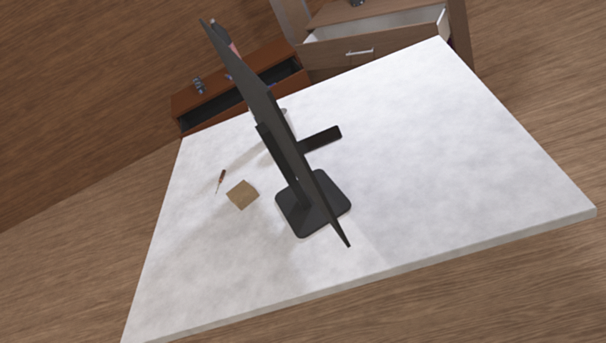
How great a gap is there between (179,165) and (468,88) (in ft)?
3.54

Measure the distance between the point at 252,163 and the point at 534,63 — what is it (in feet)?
6.61

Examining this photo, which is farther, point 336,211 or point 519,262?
point 519,262

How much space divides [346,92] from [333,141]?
0.28m

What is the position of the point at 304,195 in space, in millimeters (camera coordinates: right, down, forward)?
(5, 64, 1067)

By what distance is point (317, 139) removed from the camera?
1.32m

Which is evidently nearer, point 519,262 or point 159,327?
point 159,327

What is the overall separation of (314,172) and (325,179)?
0.05 m

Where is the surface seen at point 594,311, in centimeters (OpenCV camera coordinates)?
(99.5, 47.7, 136.8)

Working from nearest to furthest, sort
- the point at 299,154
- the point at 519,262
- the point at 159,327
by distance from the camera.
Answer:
the point at 299,154 < the point at 159,327 < the point at 519,262

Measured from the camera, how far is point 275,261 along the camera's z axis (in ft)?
3.32

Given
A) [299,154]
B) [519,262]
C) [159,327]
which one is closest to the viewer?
[299,154]

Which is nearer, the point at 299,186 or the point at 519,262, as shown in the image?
the point at 299,186

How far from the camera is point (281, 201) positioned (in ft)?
3.81

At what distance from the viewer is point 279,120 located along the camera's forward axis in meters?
0.62

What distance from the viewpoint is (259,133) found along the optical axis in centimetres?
94.3

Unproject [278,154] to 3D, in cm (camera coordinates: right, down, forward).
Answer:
(-6.0, -4.1, 97.5)

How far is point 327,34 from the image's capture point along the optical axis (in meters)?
2.21

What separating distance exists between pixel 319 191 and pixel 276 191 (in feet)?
1.71

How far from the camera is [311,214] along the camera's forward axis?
1072 mm

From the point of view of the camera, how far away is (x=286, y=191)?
3.889ft

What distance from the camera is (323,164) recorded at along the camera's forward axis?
122.6 centimetres

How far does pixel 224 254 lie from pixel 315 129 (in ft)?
1.75
